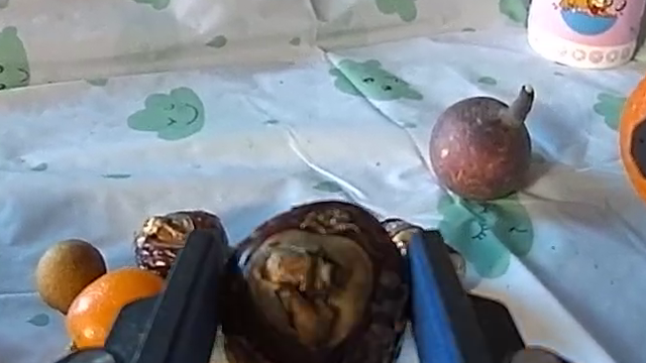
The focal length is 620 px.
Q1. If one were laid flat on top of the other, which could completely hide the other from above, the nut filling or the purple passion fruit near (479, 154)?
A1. The purple passion fruit.

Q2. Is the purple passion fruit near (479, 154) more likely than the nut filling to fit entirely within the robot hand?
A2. No.

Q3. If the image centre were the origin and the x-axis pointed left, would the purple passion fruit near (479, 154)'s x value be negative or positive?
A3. Negative.

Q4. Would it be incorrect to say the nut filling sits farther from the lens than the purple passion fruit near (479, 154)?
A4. Yes.

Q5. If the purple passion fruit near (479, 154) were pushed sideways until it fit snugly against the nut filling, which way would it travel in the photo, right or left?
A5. Left.

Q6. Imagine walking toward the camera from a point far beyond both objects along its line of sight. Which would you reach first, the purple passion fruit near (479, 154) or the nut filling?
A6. The purple passion fruit.

